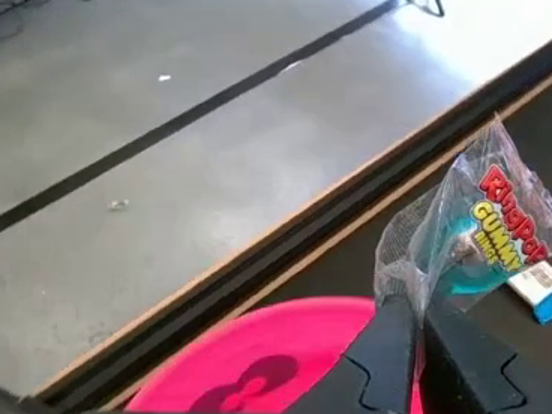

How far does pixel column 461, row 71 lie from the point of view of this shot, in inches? 69.1 inches
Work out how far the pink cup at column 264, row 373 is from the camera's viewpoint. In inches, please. 7.1 inches
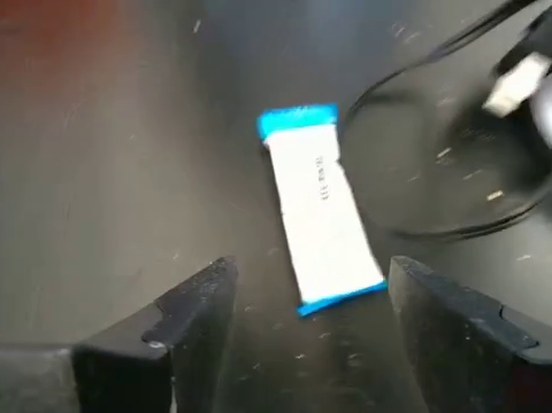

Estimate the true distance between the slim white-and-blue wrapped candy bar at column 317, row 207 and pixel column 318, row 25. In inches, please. 4.3 inches
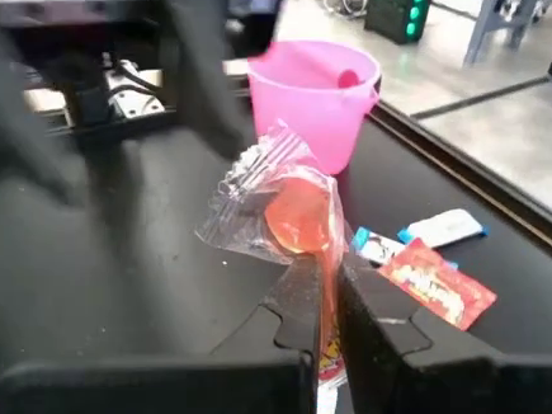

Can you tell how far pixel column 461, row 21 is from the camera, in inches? 136.1 inches
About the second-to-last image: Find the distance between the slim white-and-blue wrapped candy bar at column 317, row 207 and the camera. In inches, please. 5.8 inches
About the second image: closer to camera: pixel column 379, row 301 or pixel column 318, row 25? pixel column 379, row 301
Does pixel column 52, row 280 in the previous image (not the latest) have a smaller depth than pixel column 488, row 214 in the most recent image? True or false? true
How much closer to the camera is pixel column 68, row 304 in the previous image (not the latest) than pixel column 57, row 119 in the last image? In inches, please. 15.5 inches
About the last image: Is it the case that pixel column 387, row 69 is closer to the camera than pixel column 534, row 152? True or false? false
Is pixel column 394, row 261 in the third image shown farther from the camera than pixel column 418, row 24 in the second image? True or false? true
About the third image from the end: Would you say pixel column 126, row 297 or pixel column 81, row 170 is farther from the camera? pixel column 81, row 170
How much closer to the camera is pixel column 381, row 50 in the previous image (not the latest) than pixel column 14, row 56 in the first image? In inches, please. 80.8 inches
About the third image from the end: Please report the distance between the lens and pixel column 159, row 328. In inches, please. 12.1 inches
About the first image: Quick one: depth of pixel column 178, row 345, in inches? 11.9 inches
